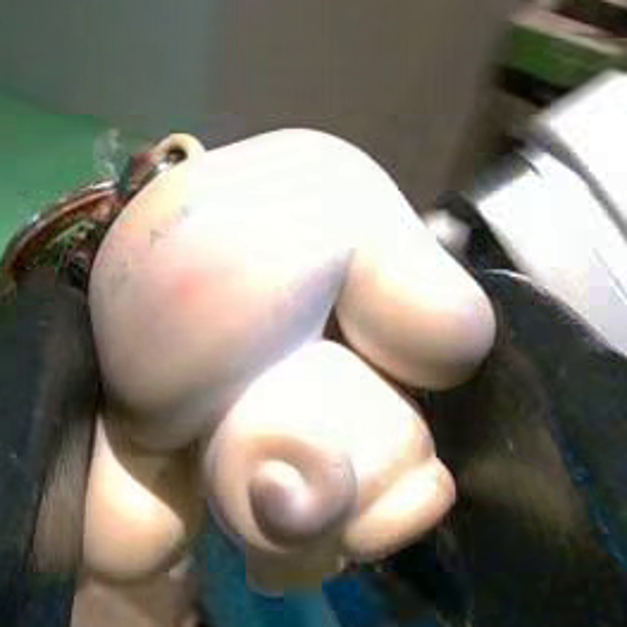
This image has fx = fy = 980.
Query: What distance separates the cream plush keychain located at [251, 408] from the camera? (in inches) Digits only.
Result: 3.2
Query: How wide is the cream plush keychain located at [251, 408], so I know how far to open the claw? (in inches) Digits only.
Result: 1.3
